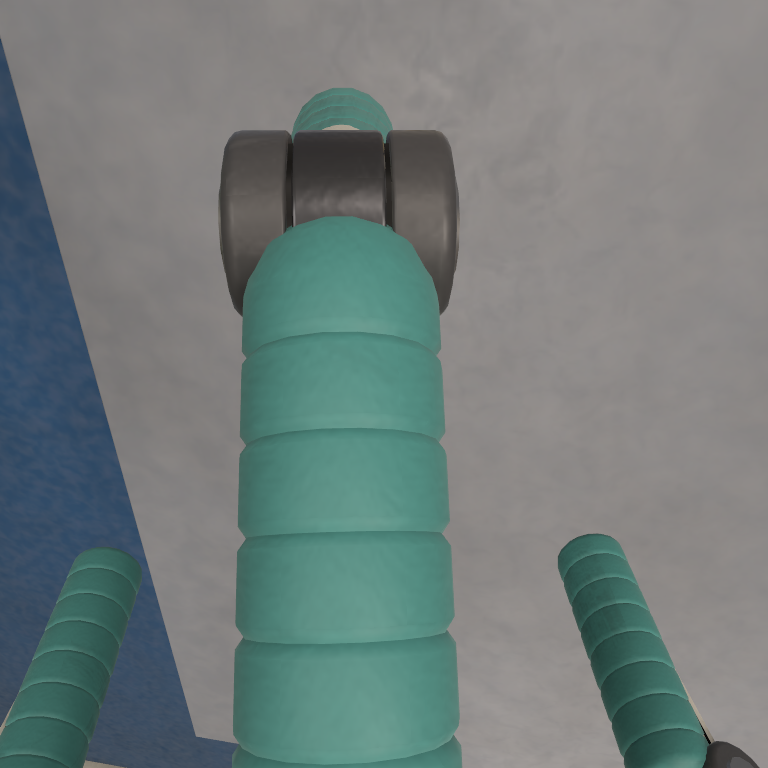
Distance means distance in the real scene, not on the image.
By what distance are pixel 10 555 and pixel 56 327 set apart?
1.12 meters

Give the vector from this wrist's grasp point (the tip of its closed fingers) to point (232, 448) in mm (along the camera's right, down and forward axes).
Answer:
(-158, 58, 634)

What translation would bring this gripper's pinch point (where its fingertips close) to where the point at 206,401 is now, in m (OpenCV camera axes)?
(-0.177, 0.006, 0.597)

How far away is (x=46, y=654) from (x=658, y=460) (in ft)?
2.14

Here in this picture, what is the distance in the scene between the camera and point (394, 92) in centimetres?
51.4

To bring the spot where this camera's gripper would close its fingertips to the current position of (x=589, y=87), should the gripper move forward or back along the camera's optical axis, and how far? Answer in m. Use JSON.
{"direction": "forward", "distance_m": 0.360}

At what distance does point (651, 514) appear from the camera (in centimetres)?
73.1

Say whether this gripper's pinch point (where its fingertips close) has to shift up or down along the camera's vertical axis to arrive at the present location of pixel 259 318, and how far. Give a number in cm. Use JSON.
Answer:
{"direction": "up", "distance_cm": 1.7}

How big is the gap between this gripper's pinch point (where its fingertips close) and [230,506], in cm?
72.7

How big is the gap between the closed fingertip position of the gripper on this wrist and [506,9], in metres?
0.44

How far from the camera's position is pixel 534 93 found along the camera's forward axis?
500mm

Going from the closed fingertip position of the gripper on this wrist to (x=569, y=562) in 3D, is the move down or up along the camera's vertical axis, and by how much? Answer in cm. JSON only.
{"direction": "down", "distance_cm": 2.4}

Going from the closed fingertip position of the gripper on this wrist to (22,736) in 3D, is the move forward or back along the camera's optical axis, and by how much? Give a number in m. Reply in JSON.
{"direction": "back", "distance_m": 0.022}

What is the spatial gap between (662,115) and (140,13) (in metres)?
0.38

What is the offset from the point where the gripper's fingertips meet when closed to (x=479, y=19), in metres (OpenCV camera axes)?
(0.071, -0.259, 0.345)

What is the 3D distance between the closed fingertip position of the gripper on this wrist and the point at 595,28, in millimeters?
445

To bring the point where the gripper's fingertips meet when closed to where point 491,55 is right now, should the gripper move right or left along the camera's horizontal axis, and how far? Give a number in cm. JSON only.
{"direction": "right", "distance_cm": 8.1}

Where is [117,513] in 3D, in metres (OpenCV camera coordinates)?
(-0.857, 0.416, 2.265)

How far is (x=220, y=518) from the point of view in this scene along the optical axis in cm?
84.2

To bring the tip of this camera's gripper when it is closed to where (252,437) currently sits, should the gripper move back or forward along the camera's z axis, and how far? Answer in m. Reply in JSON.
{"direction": "back", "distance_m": 0.087}
